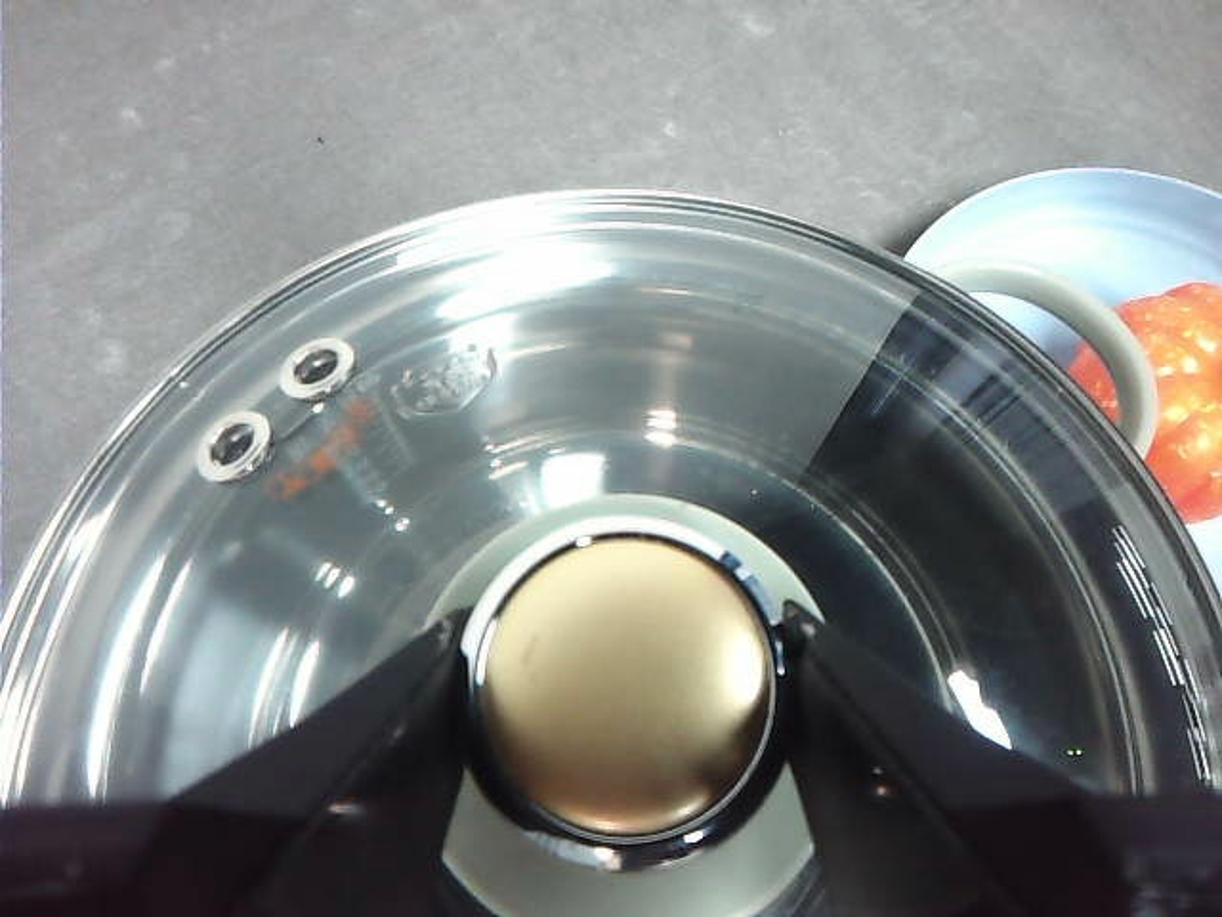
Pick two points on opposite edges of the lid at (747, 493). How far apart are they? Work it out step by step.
Actual size ≈ 20.8 cm
Opposite edges: (66, 500), (1156, 489)
Size in pixels = √((1156 - 66)² + (500 - 489)²) = 1090 px
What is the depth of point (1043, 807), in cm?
6.7
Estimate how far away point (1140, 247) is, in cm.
36.0
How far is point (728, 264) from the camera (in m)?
0.19
